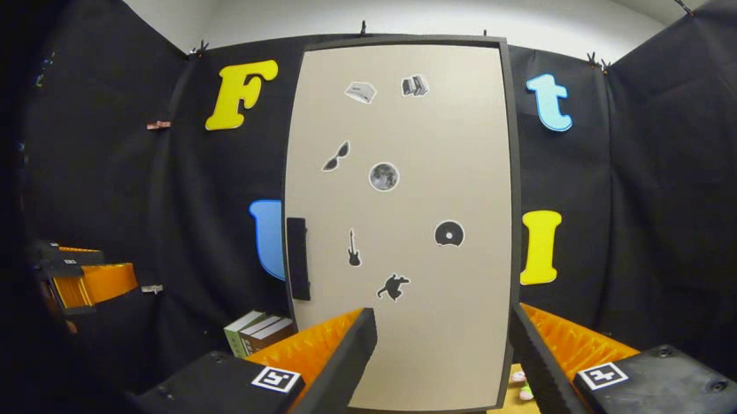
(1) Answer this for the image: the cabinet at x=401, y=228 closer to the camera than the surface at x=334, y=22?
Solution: Yes
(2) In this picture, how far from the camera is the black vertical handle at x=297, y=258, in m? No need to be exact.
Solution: About 0.45 m
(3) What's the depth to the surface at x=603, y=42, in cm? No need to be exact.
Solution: About 88 cm
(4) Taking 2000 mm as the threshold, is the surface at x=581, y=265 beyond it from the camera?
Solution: No
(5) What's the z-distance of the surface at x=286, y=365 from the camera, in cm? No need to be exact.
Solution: About 10 cm
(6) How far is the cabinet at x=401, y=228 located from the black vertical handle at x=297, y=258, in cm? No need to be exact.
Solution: About 18 cm
